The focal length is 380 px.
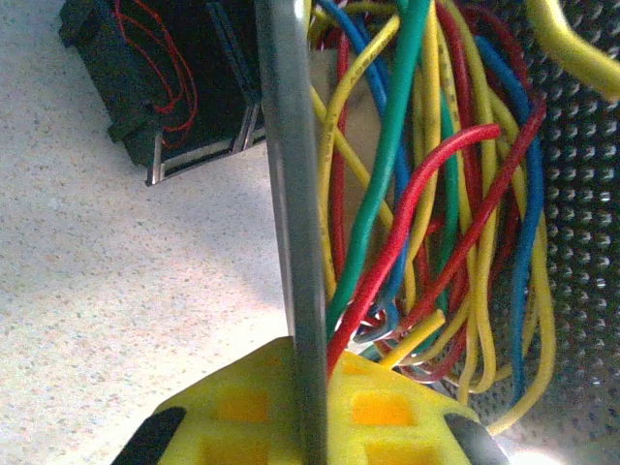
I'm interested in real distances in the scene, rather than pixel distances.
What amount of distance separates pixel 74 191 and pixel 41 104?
0.077 meters

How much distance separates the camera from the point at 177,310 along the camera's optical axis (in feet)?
1.256

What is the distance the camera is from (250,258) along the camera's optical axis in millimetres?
460

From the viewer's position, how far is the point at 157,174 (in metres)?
0.347

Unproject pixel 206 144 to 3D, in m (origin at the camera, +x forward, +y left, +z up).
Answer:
(0.381, 0.104, 0.088)

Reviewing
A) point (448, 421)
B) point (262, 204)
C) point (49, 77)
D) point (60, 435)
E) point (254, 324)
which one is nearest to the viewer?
point (448, 421)

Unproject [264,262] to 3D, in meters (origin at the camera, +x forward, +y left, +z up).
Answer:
(0.476, 0.057, -0.038)

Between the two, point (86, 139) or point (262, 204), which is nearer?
point (86, 139)

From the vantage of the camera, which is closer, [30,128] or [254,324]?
[30,128]

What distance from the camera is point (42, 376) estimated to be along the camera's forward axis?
29.3 centimetres

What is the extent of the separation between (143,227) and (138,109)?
0.373ft

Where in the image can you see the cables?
(426, 223)

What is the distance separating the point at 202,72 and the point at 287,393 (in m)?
0.421

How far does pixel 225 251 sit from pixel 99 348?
160 mm

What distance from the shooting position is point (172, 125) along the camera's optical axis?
40.0cm

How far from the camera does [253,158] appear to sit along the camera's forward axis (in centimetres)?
48.5

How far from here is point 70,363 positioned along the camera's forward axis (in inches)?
12.12

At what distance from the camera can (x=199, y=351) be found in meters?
0.394
